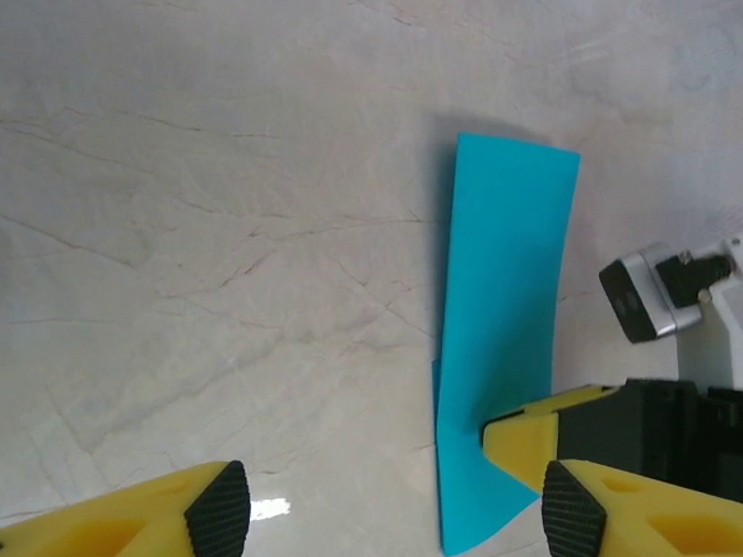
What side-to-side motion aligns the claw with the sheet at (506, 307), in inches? 2.3 in right.
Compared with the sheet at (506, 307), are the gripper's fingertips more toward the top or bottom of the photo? Bottom.
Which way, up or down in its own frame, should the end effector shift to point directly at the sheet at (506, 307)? Down.
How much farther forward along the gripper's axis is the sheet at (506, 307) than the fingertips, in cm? 15.7 cm.
